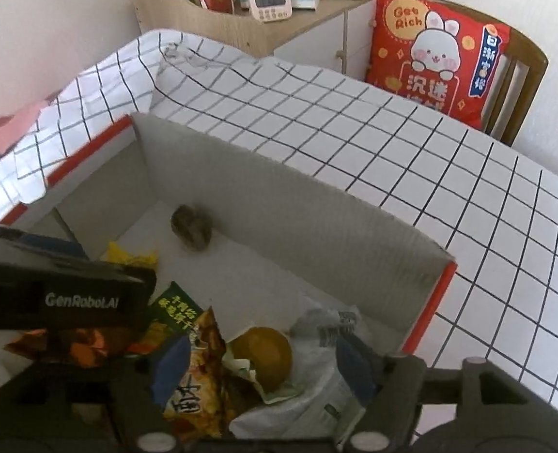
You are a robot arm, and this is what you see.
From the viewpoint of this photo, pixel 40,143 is 16 in away.
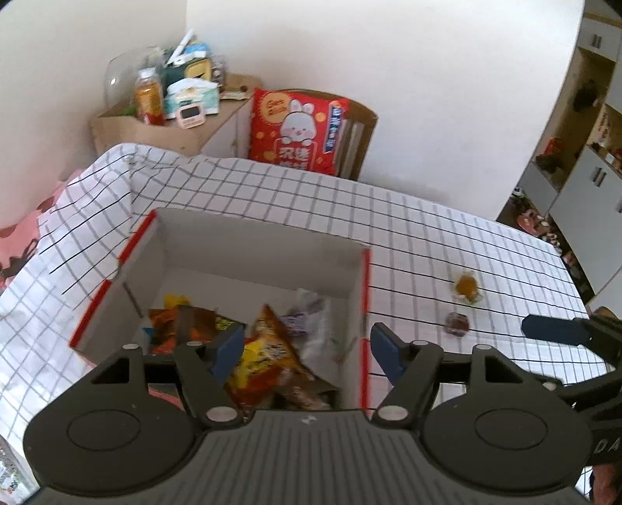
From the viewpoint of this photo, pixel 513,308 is 17 in away.
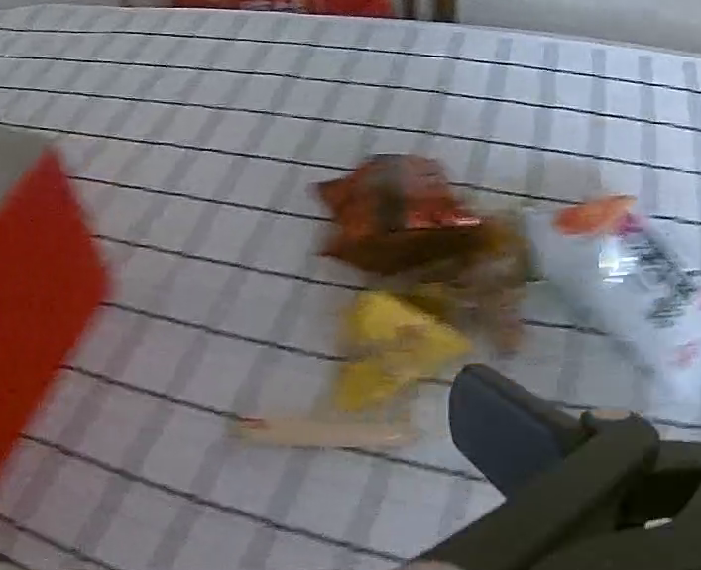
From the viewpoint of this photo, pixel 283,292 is 16 in away.
